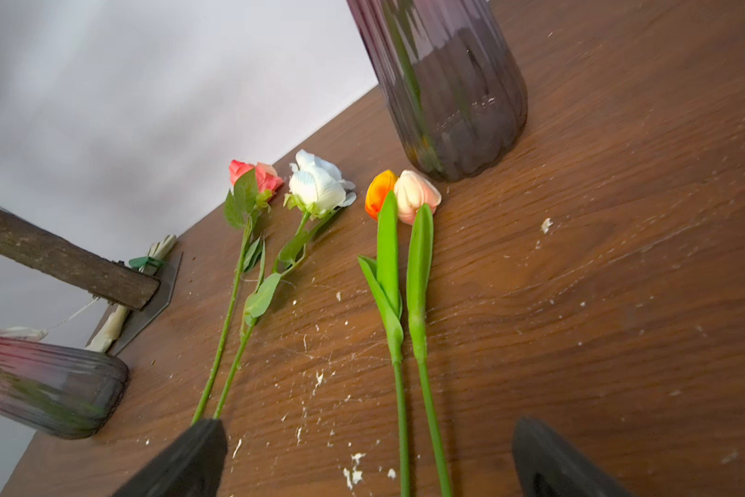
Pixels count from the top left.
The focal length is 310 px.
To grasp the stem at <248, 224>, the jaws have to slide left.
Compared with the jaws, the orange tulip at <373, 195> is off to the right.
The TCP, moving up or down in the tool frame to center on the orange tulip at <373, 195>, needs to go 0.9 cm up.
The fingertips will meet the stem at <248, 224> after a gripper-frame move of 15.5 cm left, 7.0 cm down and 35.3 cm forward.
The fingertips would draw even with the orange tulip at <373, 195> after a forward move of 21.4 cm.
